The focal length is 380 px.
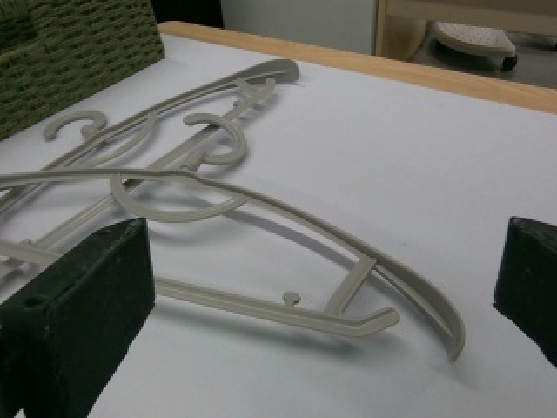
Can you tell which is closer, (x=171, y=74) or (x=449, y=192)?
(x=449, y=192)

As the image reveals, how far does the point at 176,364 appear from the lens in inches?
8.41

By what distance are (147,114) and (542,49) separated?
6.498 feet

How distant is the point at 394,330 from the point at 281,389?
0.07 metres

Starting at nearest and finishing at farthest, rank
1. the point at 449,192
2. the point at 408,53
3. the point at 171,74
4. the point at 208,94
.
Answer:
the point at 449,192 → the point at 208,94 → the point at 171,74 → the point at 408,53

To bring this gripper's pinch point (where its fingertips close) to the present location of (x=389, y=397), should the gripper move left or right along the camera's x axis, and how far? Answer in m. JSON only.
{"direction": "right", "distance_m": 0.044}

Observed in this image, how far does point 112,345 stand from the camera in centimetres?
7.2

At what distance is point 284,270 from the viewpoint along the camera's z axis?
25.3 cm

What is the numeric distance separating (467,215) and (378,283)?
0.300ft

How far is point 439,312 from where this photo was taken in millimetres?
204

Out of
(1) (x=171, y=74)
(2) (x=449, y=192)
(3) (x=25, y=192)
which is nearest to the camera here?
(2) (x=449, y=192)

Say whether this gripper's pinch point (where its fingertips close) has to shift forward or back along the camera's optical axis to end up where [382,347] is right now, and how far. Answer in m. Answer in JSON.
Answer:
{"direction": "forward", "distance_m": 0.096}

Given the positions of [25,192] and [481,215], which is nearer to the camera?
[481,215]

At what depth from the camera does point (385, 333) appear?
0.21 m

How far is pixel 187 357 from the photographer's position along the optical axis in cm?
21.6

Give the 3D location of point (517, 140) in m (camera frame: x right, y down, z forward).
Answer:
(0.212, -0.061, 0.326)

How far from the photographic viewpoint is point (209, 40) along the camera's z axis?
59.7cm

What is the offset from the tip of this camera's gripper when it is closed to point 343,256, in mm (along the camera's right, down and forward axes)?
(32, 26, 143)

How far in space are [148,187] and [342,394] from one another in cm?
22.9

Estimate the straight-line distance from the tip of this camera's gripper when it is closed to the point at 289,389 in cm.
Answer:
12.3

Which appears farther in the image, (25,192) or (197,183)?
(25,192)

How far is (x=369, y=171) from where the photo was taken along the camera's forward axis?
31.4cm

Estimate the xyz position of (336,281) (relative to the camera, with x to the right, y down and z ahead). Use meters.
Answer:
(0.038, 0.046, 0.242)

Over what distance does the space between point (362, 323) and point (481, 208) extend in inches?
5.57

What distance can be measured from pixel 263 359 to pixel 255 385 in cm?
1.5

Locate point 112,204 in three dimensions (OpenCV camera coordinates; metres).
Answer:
(-0.131, -0.003, 0.304)

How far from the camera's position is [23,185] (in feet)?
1.08
